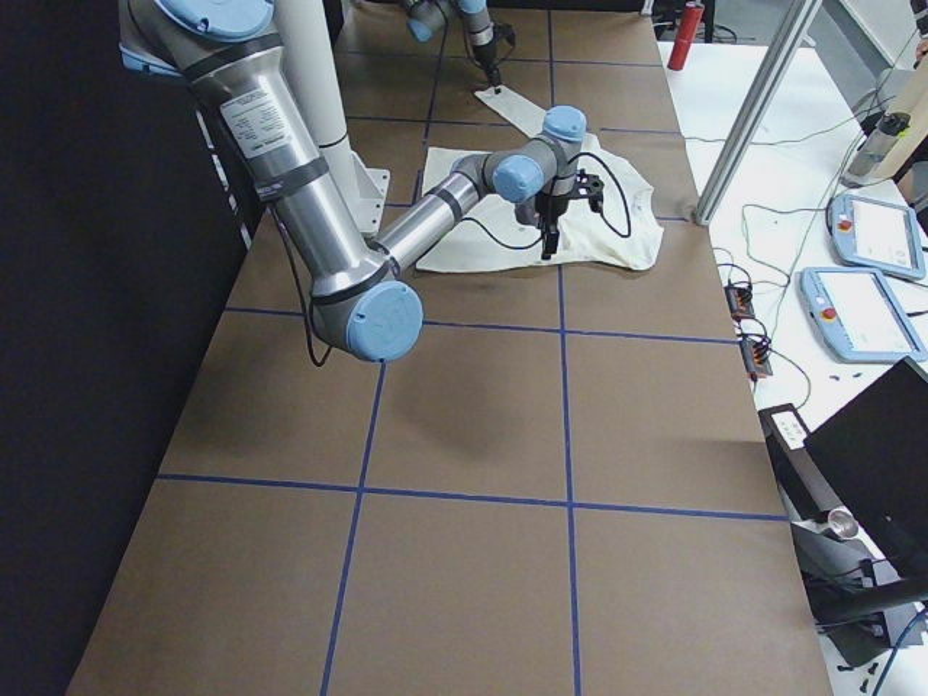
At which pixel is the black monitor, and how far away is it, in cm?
(875, 450), 86.3 cm
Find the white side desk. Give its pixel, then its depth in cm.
(767, 213), 162.1 cm
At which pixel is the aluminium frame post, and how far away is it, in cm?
(789, 35), 103.3 cm
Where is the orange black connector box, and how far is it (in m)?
(738, 297), 1.383 m
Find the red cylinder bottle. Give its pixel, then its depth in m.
(689, 22), 1.948 m
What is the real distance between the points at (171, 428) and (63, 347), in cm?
32.7
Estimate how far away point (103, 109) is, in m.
0.875
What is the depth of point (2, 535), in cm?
74.7
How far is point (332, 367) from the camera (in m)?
1.177
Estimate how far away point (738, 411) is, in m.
1.122
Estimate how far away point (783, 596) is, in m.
0.914
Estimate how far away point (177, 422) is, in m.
1.114
